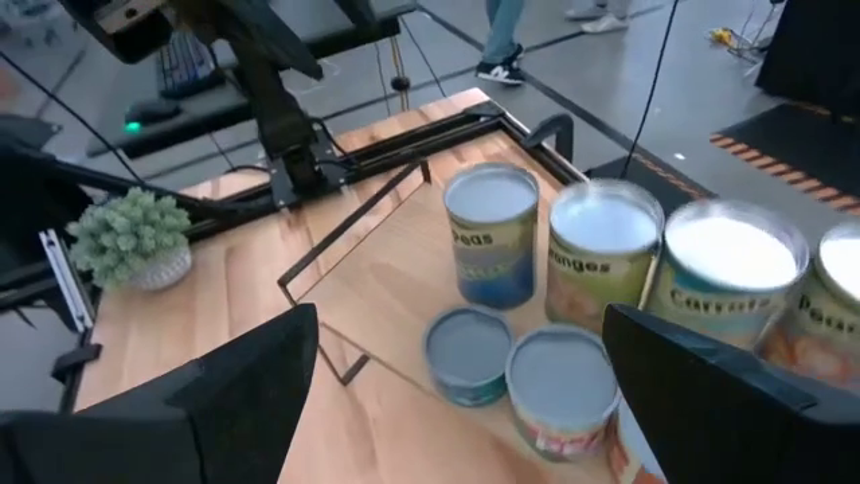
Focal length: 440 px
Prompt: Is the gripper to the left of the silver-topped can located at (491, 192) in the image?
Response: yep

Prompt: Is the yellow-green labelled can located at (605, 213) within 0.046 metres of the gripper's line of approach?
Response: nope

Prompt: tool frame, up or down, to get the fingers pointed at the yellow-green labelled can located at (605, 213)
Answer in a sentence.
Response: In the gripper's frame, the vertical direction toward the yellow-green labelled can located at (605, 213) is down.

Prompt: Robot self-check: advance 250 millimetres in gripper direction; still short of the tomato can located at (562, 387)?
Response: nope

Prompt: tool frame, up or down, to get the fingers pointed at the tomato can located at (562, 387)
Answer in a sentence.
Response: For pointing at the tomato can located at (562, 387), the required vertical shift in gripper coordinates is down.

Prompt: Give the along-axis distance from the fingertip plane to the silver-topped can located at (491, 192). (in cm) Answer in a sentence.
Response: Along where the gripper points, the separation between its tips and the silver-topped can located at (491, 192) is 20.8 centimetres.

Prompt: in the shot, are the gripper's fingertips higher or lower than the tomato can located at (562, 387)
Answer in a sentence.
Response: In the shot, the gripper's fingertips appear higher than the tomato can located at (562, 387).

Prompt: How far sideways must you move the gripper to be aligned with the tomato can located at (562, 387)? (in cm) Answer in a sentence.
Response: In the left-right direction, the tomato can located at (562, 387) is displaced from the claw by 6.6 centimetres to the right.

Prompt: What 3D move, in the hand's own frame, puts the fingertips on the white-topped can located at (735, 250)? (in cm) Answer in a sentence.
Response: Measured from the fingertips in the gripper frame, the white-topped can located at (735, 250) lies 16.0 centimetres to the right, 3.1 centimetres down and 12.7 centimetres forward.

